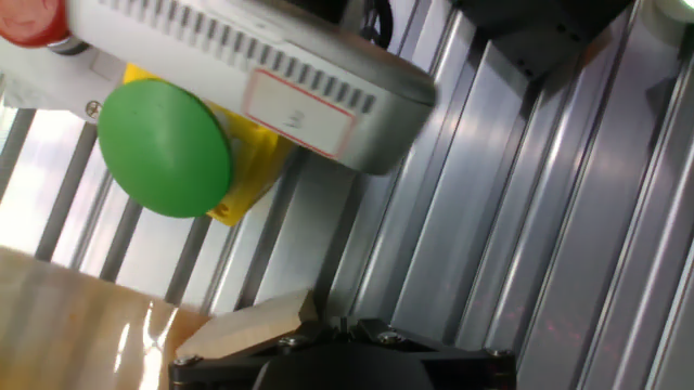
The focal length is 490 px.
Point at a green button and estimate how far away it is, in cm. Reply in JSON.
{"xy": [163, 141], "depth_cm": 19.0}
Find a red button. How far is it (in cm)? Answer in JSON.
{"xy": [33, 17], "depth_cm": 19.0}
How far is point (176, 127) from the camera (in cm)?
18.9
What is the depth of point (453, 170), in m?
0.293
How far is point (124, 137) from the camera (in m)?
0.195
